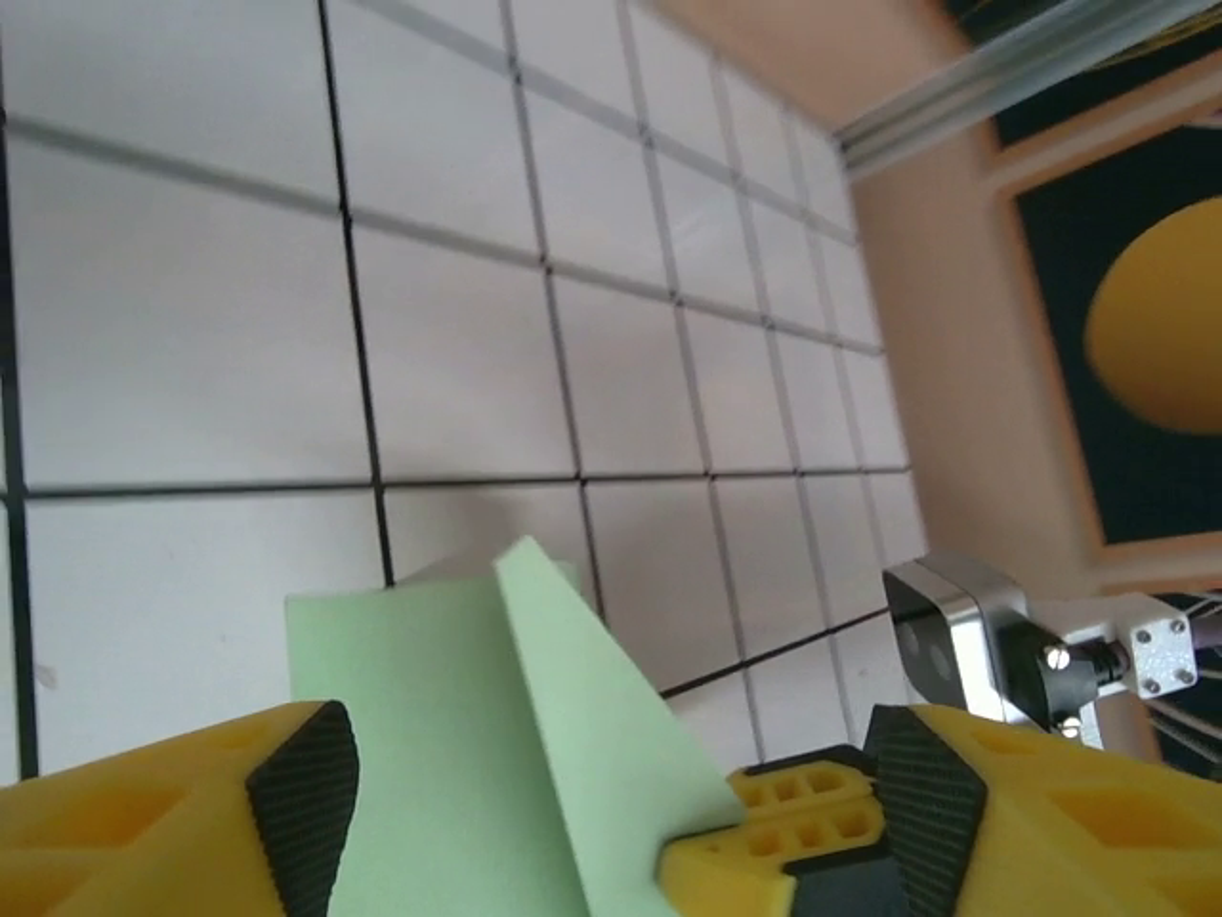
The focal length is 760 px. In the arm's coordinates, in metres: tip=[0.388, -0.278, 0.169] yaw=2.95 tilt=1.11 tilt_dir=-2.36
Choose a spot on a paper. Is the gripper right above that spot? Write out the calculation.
Paper: at (531, 774)
Going straight down, the gripper lands at: (157, 745)
Gap right in the picture ≈ 0.128 m
Gap up in the picture ≈ -0.009 m
Picture right, in the arm's axes = (cos(yaw), sin(yaw)) = (cos(2.95), sin(2.95)) = (-0.982, 0.190)
Picture up, in the arm's axes = (-sin(yaw), cos(yaw)) = (-0.190, -0.982)
Move = gap right × picture right + gap up × picture up = 0.128 × (-0.982, 0.190) + (-0.009) × (-0.190, -0.982) = (-0.124, 0.033) m
New position = tip + move = (0.388, -0.278) + (-0.124, 0.033) = (0.264, -0.245) m
Length of the move = √((-0.124)² + 0.033²) = 0.128 m
Lined up (within 0.02 m)? 0.128 ≥ 0.02, so no
